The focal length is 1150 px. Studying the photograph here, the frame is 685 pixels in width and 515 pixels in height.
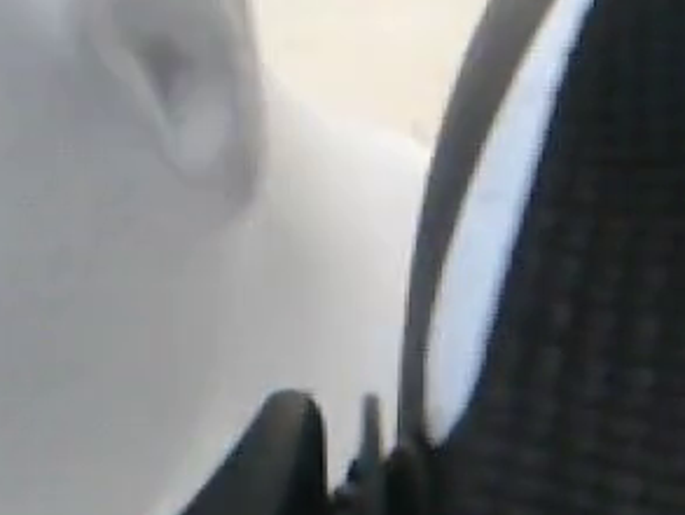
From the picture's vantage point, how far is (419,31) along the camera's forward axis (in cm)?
47.1

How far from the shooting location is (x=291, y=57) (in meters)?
0.498

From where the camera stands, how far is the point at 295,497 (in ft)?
0.319

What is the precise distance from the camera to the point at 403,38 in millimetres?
473
